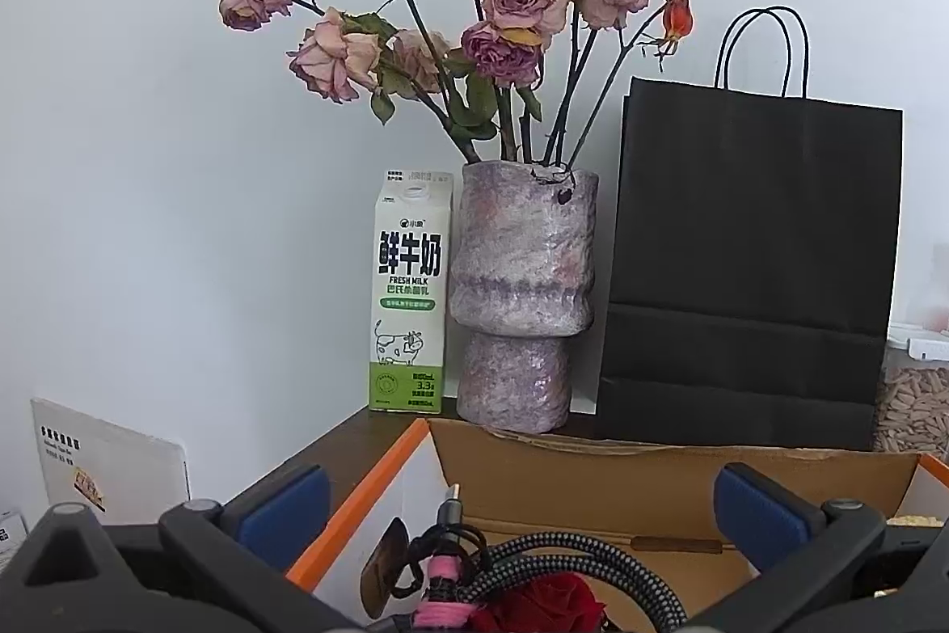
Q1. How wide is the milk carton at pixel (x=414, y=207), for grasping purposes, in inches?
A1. The real width of the milk carton at pixel (x=414, y=207) is roughly 2.7 in.

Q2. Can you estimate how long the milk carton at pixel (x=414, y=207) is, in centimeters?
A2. The span of the milk carton at pixel (x=414, y=207) along its longest direction is 23.0 cm.

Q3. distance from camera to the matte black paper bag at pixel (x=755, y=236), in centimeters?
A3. The distance from the camera to the matte black paper bag at pixel (x=755, y=236) is 48.0 cm.

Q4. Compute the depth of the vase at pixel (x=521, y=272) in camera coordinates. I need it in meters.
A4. The distance from the camera to the vase at pixel (x=521, y=272) is 0.502 m.

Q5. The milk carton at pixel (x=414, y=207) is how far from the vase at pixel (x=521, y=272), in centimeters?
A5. A string stretched from the vase at pixel (x=521, y=272) to the milk carton at pixel (x=414, y=207) would measure 12.6 cm.

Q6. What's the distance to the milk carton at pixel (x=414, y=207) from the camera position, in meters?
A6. The depth of the milk carton at pixel (x=414, y=207) is 0.546 m.

